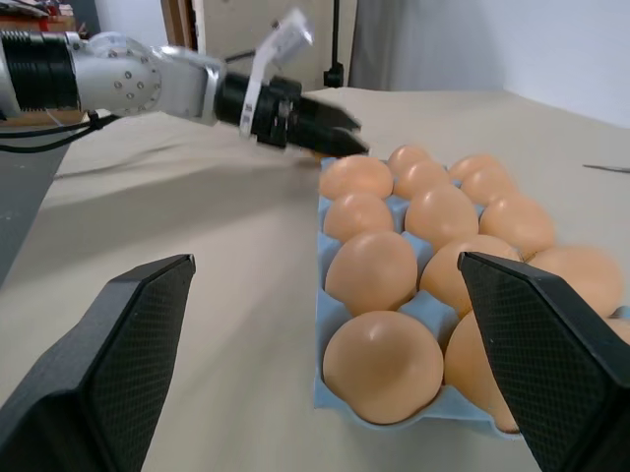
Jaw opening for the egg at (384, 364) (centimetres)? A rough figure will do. 4cm.
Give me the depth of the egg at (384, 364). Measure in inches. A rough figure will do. 5in.
